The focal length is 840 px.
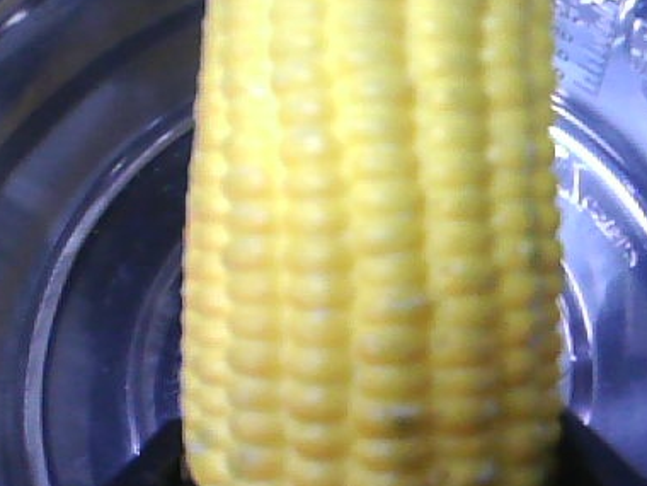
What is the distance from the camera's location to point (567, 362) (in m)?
0.243

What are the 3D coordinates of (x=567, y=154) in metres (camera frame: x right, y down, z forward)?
(0.069, -0.025, 0.235)

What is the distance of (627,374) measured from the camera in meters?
0.228

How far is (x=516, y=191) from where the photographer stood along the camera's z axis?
0.090 meters

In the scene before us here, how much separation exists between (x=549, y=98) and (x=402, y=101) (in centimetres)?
2.0

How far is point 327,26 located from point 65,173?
6.37 inches

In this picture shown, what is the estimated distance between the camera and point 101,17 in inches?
8.48

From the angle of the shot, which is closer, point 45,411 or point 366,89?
point 366,89

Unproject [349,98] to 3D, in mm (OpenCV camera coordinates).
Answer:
(3, -15, 85)

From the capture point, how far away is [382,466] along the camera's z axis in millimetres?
84

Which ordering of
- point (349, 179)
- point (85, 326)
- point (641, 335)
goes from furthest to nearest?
point (85, 326)
point (641, 335)
point (349, 179)

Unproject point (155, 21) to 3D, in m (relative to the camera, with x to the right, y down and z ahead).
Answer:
(-0.044, -0.058, 0.222)

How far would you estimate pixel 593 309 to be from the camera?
0.780 ft

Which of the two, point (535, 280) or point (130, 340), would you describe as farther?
point (130, 340)

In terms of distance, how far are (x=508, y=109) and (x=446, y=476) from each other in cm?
3.9

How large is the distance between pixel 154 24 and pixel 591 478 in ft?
0.566

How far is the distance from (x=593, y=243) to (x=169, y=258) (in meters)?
0.127

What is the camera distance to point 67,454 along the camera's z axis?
0.774 ft

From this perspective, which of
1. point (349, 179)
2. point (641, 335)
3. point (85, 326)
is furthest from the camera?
point (85, 326)

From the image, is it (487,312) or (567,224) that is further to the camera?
(567,224)

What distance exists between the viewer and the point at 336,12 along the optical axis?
8.6 cm

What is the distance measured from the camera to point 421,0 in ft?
0.285
